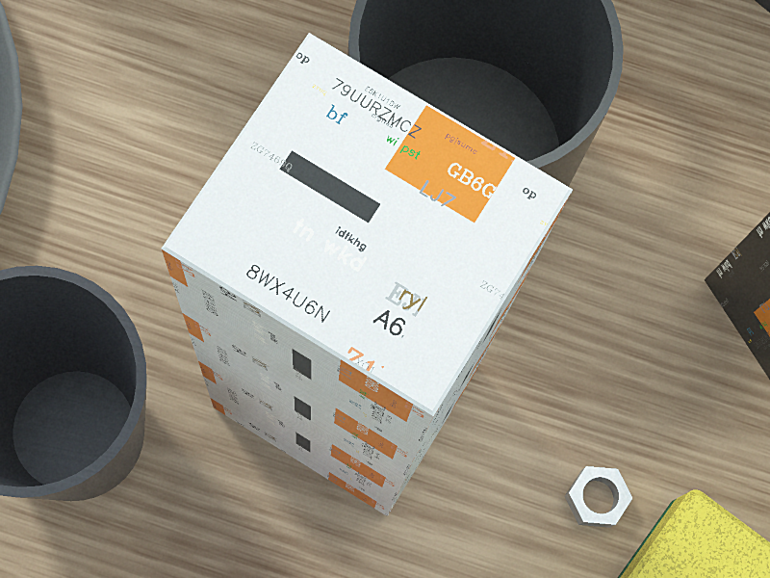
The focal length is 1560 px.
the nut at (614, 486) camera distance:
54.3 centimeters
the box at (353, 269) camera distance:
35.2 centimeters
the cup at (66, 386) camera distance:
54.6 centimeters
the surface at (3, 145) camera distance:
55.1 centimeters
